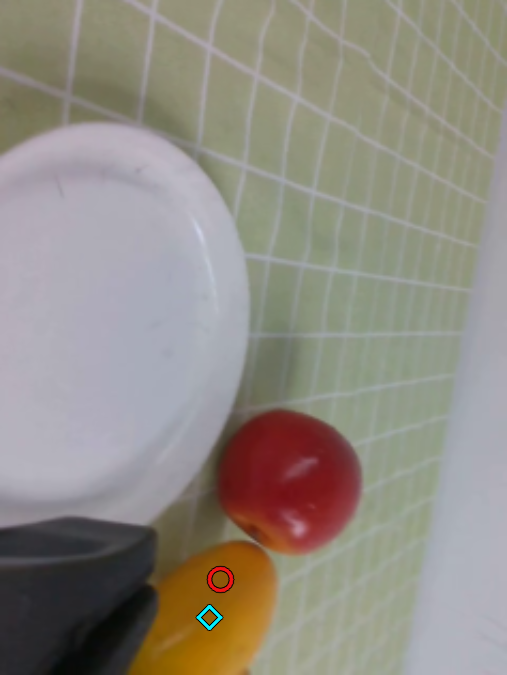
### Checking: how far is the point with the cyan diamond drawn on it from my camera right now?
32.5 centimetres

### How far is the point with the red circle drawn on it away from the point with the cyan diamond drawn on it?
2.2 centimetres

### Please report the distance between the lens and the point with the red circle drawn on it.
34.2 centimetres

